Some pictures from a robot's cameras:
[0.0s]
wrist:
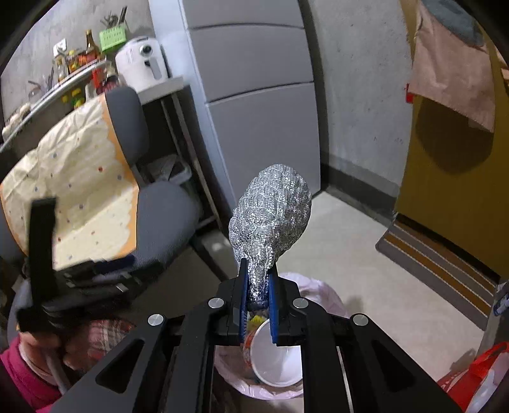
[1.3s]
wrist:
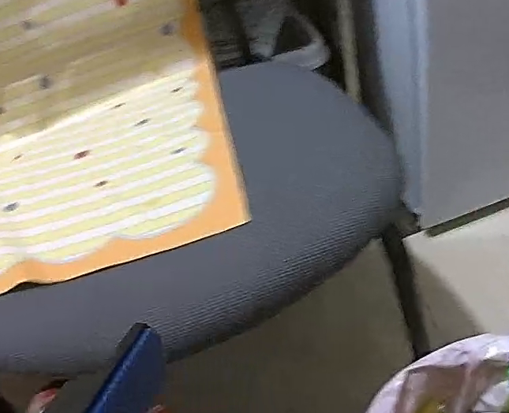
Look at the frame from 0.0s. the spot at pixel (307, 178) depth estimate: 0.946m
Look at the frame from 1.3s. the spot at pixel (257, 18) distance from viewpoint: 0.888m
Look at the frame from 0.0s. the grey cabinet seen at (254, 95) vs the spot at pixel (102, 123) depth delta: 0.183m
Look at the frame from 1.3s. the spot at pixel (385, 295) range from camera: 0.825m
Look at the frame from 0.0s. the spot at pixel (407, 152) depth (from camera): 0.540m
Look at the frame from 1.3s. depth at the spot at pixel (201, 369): 0.799m
